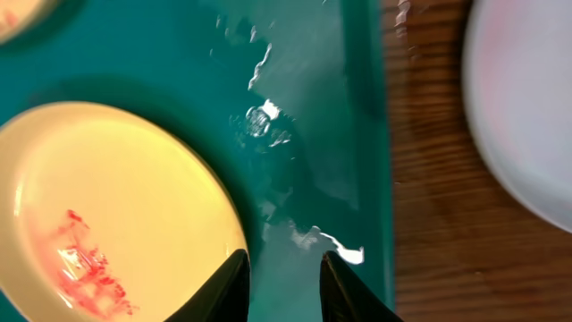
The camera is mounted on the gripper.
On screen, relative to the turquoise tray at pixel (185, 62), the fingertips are lower.
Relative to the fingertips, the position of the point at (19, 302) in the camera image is lower.
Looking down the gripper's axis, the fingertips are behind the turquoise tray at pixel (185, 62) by 9.7 centimetres.
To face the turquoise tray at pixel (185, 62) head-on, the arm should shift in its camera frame up.
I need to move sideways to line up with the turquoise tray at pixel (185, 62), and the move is 5.5 centimetres to the left.
